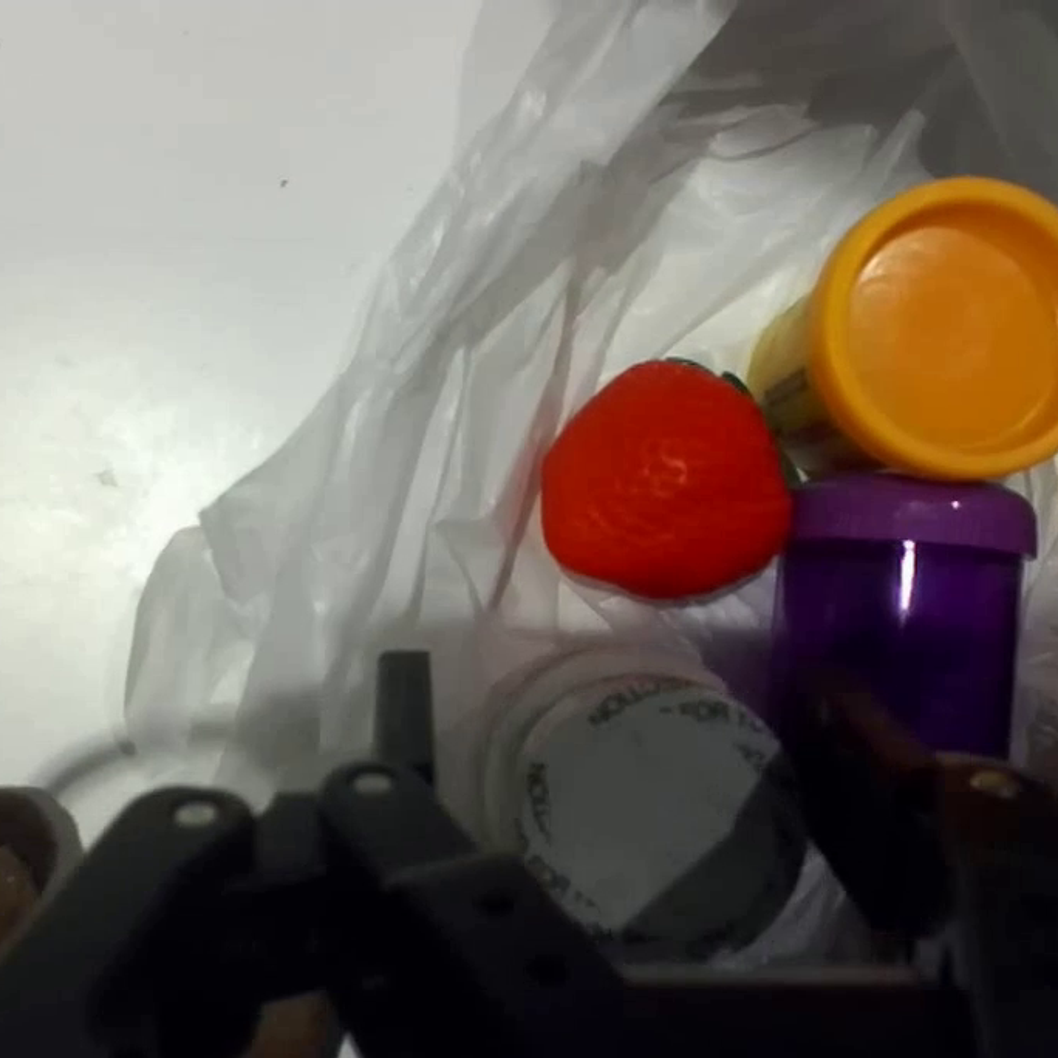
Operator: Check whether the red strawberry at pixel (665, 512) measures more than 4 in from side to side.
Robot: Nope.
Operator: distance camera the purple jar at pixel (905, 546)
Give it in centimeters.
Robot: Approx. 20.3 cm.
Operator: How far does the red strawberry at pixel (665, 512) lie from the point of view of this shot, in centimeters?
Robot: Approx. 20.2 cm.
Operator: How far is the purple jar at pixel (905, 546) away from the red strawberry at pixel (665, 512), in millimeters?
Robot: Approx. 43 mm.
